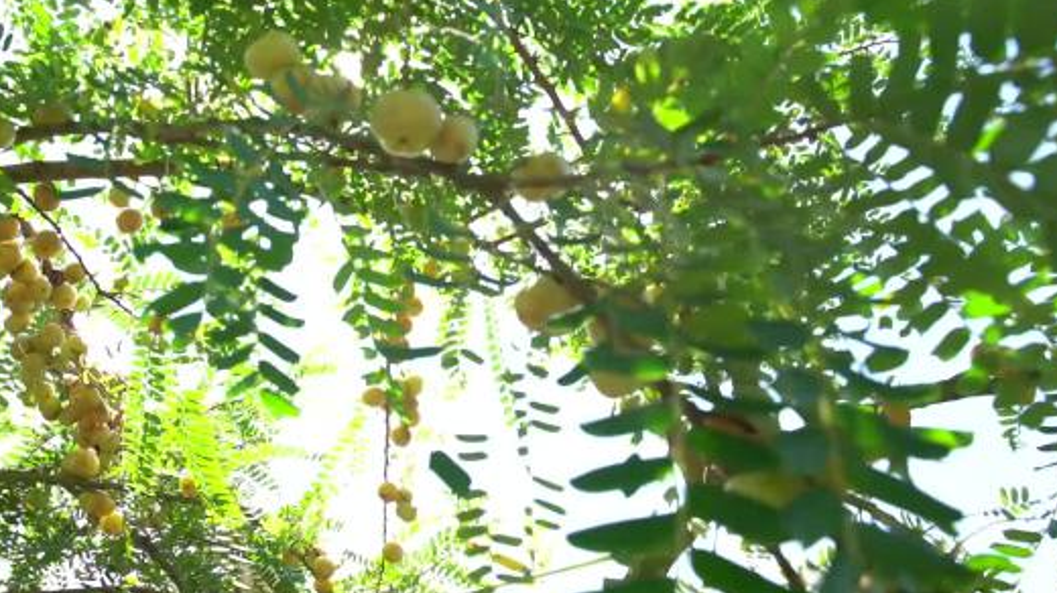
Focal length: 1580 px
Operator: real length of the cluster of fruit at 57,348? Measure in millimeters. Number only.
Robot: 245
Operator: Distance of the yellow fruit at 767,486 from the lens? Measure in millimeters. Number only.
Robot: 500
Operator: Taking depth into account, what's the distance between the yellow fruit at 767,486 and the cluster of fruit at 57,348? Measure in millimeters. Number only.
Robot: 773
